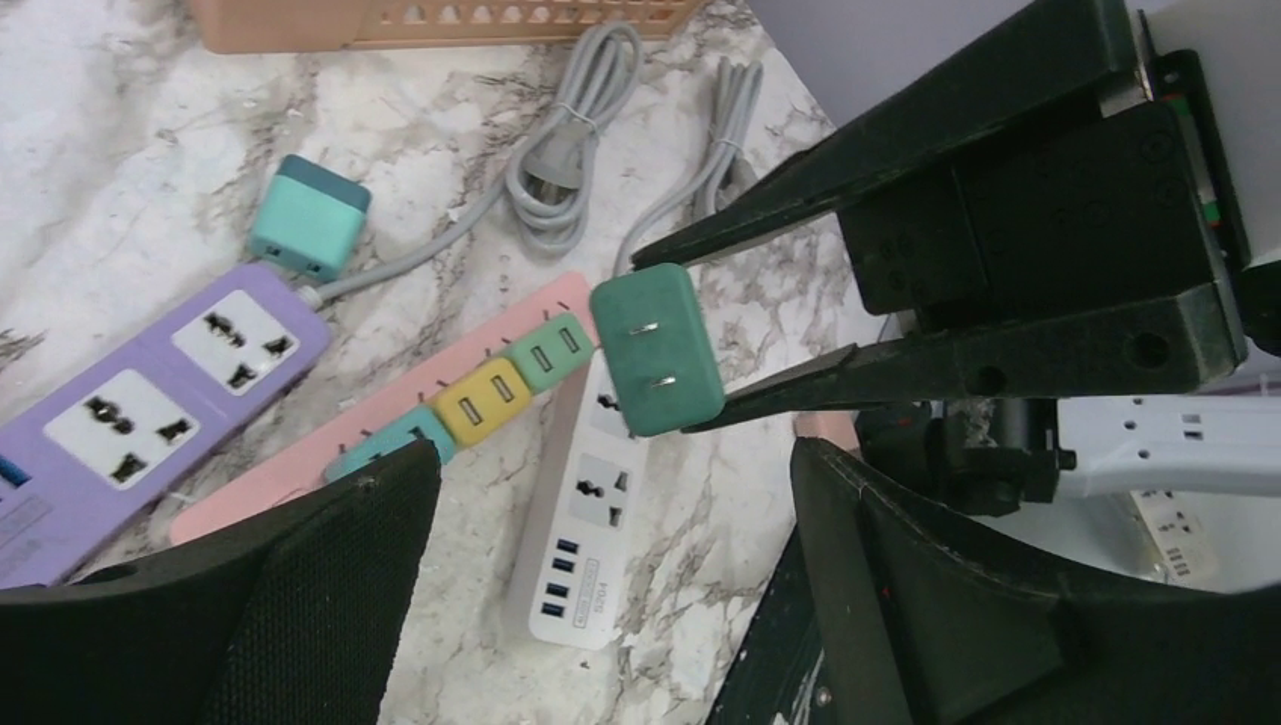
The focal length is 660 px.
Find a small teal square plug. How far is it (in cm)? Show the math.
Position in the image: (656, 343)
Opposite edges: (635, 272), (680, 428)
Size in the image = √((680 - 635)² + (428 - 272)²) = 162 px
Real size ≈ 4.1 cm
Depth = focal length · real size / size in the image = 660 · 4.1 / 162 = 16.7 cm
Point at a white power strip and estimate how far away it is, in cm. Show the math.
Position in the image: (571, 555)
Opposite edges: (535, 487), (632, 510)
Size in the image = √((632 - 535)² + (510 - 487)²) = 100 px
Real size ≈ 5.4 cm
Depth = focal length · real size / size in the image = 660 · 5.4 / 100 = 35.6 cm
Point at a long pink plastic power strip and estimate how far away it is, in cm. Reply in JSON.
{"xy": [286, 475], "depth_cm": 26.7}
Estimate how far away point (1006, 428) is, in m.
0.413
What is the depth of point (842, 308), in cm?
56.1
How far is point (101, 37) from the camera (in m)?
0.288
